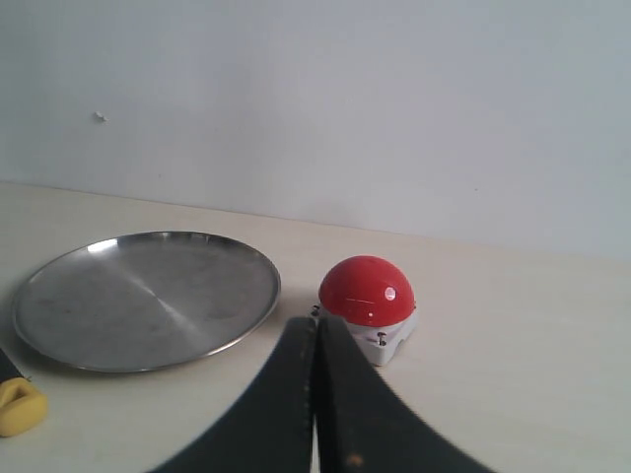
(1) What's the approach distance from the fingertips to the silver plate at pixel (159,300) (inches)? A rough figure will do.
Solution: 14 in.
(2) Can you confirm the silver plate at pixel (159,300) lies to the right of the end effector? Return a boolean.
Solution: False
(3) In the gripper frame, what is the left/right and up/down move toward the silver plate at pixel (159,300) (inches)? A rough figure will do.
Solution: Left: 6 in / down: 7 in.
